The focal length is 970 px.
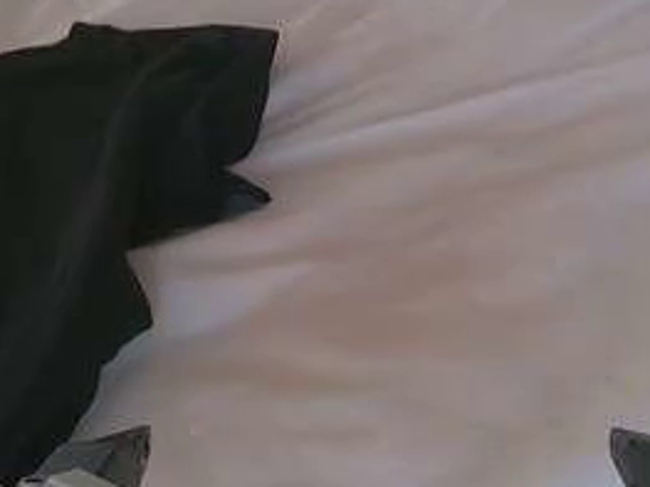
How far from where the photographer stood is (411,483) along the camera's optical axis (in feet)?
0.98

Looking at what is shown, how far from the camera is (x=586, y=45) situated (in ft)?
1.76

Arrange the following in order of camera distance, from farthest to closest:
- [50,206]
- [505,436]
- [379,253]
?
[50,206] → [379,253] → [505,436]

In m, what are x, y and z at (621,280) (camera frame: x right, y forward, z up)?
(0.111, 0.359, -0.014)

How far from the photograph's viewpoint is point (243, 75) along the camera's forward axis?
569mm

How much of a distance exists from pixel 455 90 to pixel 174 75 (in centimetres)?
17.3

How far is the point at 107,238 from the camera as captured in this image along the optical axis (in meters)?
0.40

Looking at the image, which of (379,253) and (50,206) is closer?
(379,253)

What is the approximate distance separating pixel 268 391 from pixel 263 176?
0.16 metres

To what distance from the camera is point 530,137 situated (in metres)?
0.47

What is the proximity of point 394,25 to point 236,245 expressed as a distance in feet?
0.86

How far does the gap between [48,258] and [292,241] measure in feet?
0.35

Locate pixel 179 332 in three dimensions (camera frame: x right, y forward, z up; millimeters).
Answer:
(-56, 375, -34)

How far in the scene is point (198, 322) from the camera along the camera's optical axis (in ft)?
1.24

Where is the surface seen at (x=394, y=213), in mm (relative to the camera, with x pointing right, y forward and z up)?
(31, 428, 13)

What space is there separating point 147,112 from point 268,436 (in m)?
0.26

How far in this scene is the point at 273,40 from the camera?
59.5 cm

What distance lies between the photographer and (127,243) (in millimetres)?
421

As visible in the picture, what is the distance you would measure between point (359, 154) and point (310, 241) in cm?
8.3

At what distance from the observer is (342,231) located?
0.42m

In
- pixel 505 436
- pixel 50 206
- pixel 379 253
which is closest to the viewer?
pixel 505 436

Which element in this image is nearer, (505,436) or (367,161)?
(505,436)
